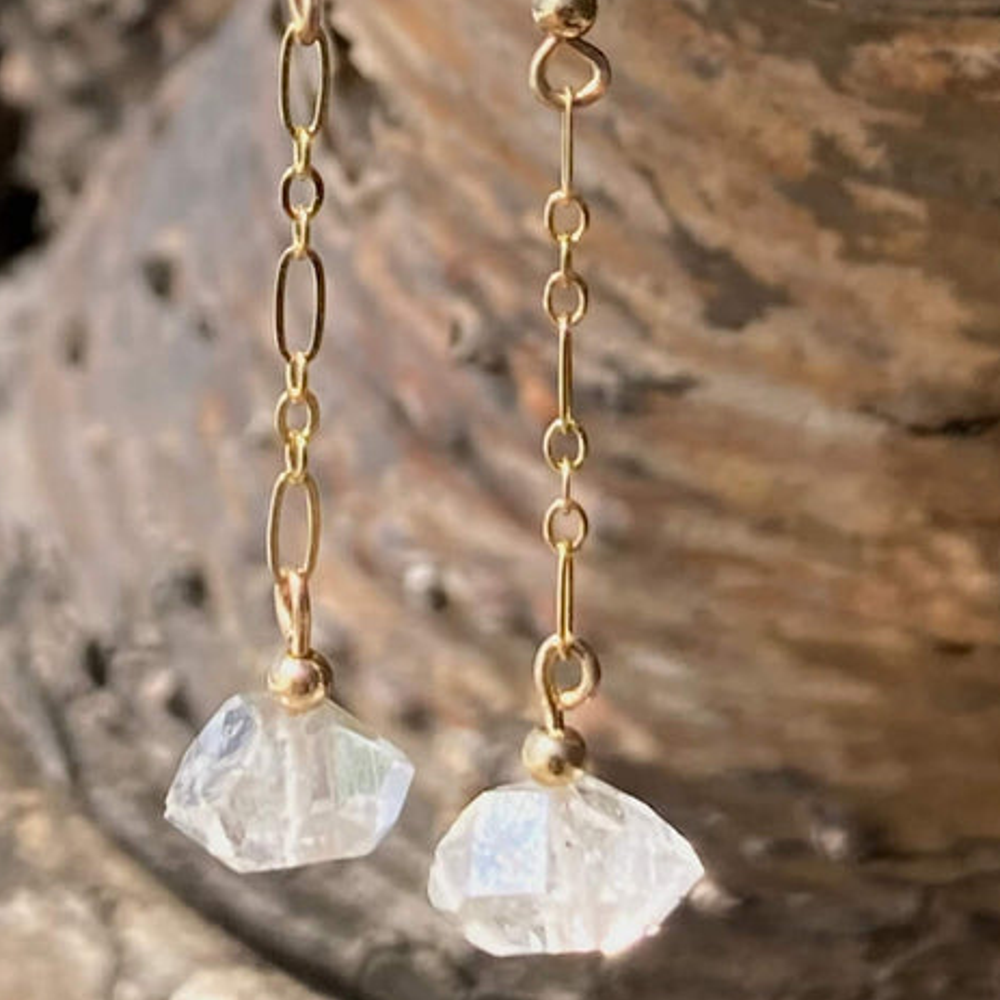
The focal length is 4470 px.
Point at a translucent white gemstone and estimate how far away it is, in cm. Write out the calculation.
Pixel: (560, 867)
Opposite edges: (430, 871), (700, 865)
Span in pixels = sqrt((700 - 430)^2 + (871 - 865)^2) = 270 px
Real span: about 1.3 cm
Depth = focal length * real span / span in pixels = 4470 * 1.3 / 270 = 21.5 cm
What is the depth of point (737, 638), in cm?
23.4
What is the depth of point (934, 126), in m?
0.209
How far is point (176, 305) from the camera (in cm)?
27.4
